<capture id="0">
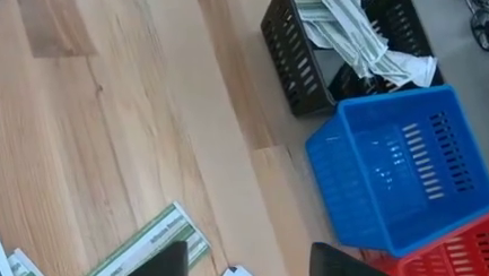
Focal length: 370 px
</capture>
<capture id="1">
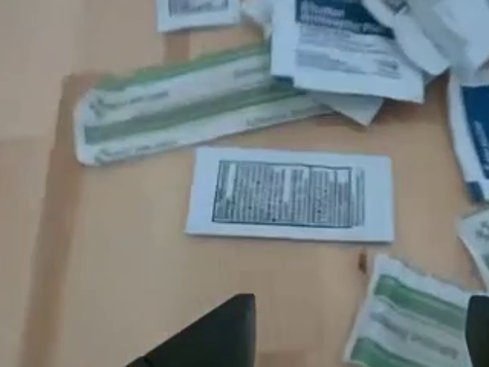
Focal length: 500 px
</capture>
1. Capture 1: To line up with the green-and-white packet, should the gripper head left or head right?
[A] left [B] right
B
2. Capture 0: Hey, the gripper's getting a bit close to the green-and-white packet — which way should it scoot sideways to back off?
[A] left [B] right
B
